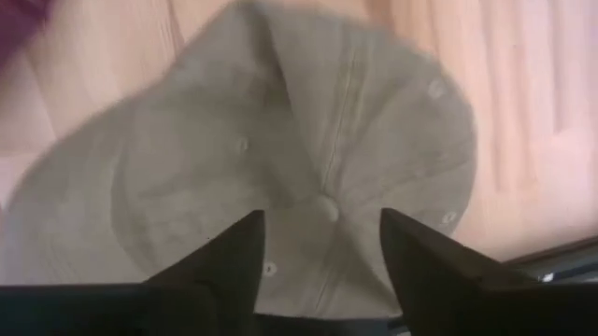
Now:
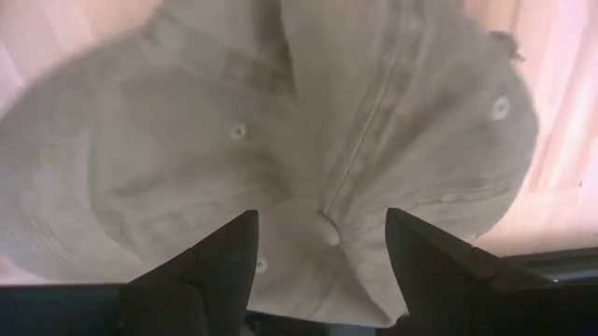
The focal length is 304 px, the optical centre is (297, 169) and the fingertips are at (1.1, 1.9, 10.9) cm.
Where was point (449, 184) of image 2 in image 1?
[417, 159]
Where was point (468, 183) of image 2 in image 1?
[431, 155]
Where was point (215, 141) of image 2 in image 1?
[222, 154]
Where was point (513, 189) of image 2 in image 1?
[470, 161]
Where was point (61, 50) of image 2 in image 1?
[92, 107]
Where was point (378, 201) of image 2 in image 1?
[364, 178]
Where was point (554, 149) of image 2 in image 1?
[502, 152]
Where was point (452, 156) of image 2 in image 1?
[414, 132]
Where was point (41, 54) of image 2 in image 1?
[75, 112]
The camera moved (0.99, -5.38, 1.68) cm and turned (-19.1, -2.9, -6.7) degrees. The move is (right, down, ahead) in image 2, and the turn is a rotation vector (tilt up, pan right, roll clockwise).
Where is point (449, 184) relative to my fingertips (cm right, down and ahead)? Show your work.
Same point in image 1: (417, 159)
Lens distortion: small
Corrected for the turn = (417, 159) rotated by (19.1, 2.9, 6.7) degrees = (450, 68)
Parallax in y = 68 - 184 = -116 px
Pixels from centre = 68 - 169 = -101 px
Depth = (focal length · move down - pixels from centre · move ahead) / parallax = (304 · (-5.38) - (-101) · 1.68) / (-116) = (-1635.52 - (-169.68)) / (-116) = -1465.84 / (-116) = 12.6 cm
Right of the camera = (x - centre x) · depth / focal length = (449 - 297) · 12.6 / 304 = 6.3 cm
Down from the camera = (y - centre y) · depth / focal length = (184 - 169) · 12.6 / 304 = 0.6 cm
Offset = (right, down, depth) - fingertips = (6.3, 0.6, 12.6) - (1.1, 1.9, 10.9) = (5.2, -1.3, 1.7) cm
Is that point where the fingertips would close? no
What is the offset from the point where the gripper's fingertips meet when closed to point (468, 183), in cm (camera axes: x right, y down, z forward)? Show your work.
Same point in image 1: (431, 155)
Lens distortion: small
Corrected for the turn = (431, 155) rotated by (19.1, 2.9, 6.7) degrees = (467, 65)
Parallax in y = 65 - 183 = -118 px
Pixels from centre = 65 - 169 = -104 px
Depth = (focal length · move down - pixels from centre · move ahead) / parallax = (304 · (-5.38) - (-104) · 1.68) / (-118) = (-1635.52 - (-174.72)) / (-118) = -1460.8 / (-118) = 12.4 cm
Right of the camera = (x - centre x) · depth / focal length = (468 - 297) · 12.4 / 304 = 7.0 cm
Down from the camera = (y - centre y) · depth / focal length = (183 - 169) · 12.4 / 304 = 0.6 cm
Offset = (right, down, depth) - fingertips = (7.0, 0.6, 12.4) - (1.1, 1.9, 10.9) = (5.9, -1.3, 1.5) cm
Is that point where the fingertips would close? no
